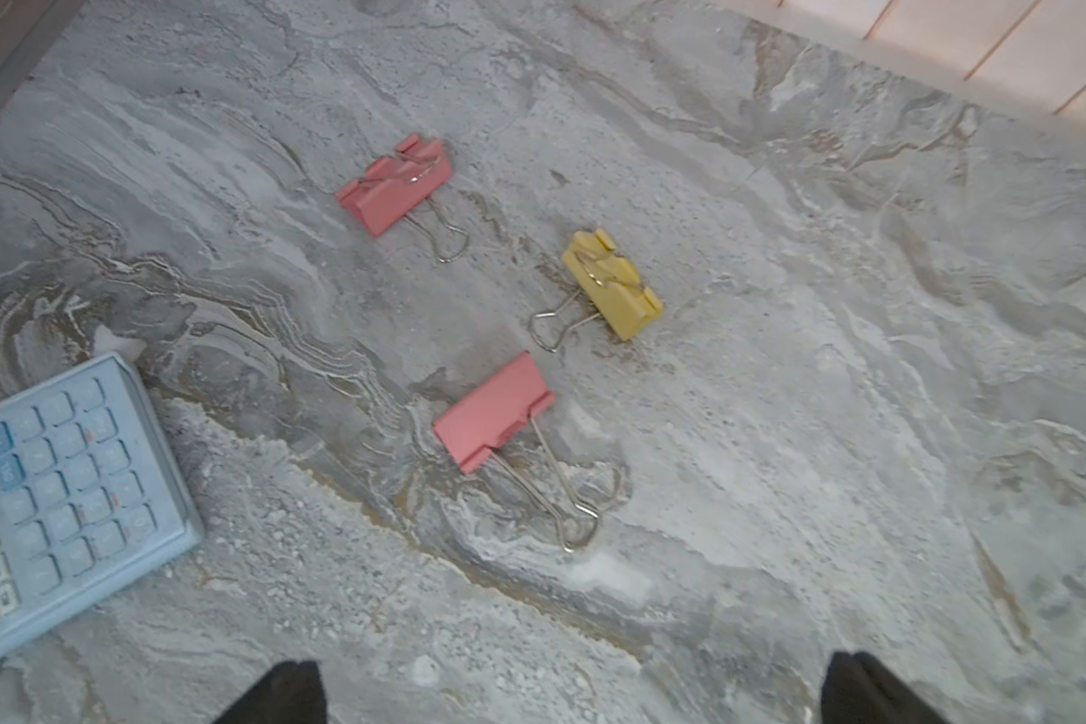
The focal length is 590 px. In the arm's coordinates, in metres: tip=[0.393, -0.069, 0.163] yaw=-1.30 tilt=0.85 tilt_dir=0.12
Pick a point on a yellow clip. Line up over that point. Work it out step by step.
Yellow clip: at (602, 269)
Where the gripper would land: (511, 622)
Error right in the image ≈ 0.035 m
Error up in the image ≈ 0.139 m
Image right, in the arm's axes = (cos(yaw), sin(yaw)) = (cos(-1.30), sin(-1.30)) = (0.267, -0.964)
Image up, in the arm's axes = (-sin(yaw), cos(yaw)) = (0.964, 0.267)
Move = error right × image right + error up × image up = 0.035 × (0.267, -0.964) + 0.139 × (0.964, 0.267) = (0.143, 0.003) m
Target = tip + move = (0.393, -0.069) + (0.143, 0.003) = (0.536, -0.066) m
Length of the move = √(0.143² + 0.003²) = 0.143 m
Lined up before the move (within 0.02 m)? 0.143 ≥ 0.02, so no
